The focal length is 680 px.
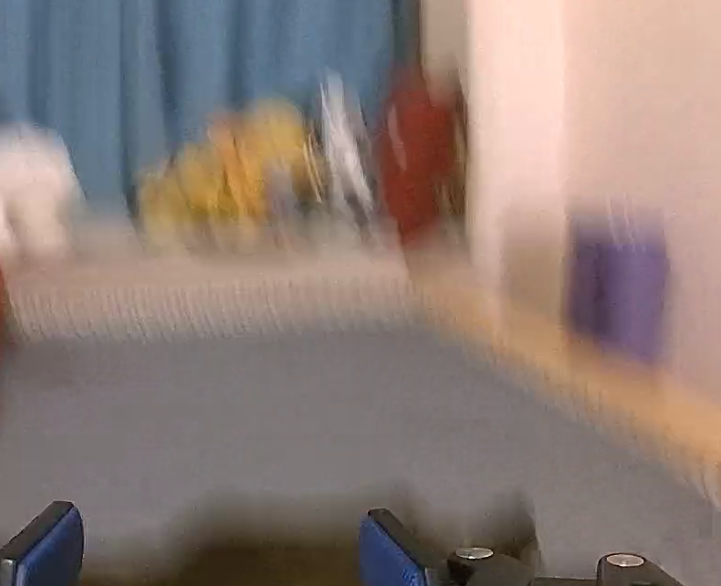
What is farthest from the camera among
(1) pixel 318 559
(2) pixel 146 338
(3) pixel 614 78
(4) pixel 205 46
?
(4) pixel 205 46

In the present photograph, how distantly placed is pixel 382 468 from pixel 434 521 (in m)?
0.121

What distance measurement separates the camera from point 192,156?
1.616m

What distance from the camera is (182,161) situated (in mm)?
1615

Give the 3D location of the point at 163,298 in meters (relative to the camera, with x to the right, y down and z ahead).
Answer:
(-0.414, 0.008, 1.407)

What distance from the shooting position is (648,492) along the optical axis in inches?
26.93

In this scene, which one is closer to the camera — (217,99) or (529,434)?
(529,434)

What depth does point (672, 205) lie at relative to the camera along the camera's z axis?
129.3cm

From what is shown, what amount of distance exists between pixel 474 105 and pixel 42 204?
100.8 centimetres

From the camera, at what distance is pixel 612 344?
1273mm

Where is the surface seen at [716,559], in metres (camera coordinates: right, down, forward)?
(0.350, 0.234, 0.551)

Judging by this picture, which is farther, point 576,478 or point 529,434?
point 529,434

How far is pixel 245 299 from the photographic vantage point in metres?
1.454

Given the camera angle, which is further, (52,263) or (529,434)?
(52,263)

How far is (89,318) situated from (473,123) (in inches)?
38.16

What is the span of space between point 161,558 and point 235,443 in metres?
0.290

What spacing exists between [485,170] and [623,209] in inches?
13.78

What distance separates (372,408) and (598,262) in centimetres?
61.6

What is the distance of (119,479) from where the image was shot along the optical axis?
2.219 ft

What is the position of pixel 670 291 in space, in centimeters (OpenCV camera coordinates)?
(64.1, -1.6, 130.7)

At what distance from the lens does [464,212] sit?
63.75 inches

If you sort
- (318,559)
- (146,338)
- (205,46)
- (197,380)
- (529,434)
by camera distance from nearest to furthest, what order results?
1. (318,559)
2. (529,434)
3. (197,380)
4. (146,338)
5. (205,46)

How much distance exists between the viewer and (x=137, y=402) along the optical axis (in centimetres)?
89.2
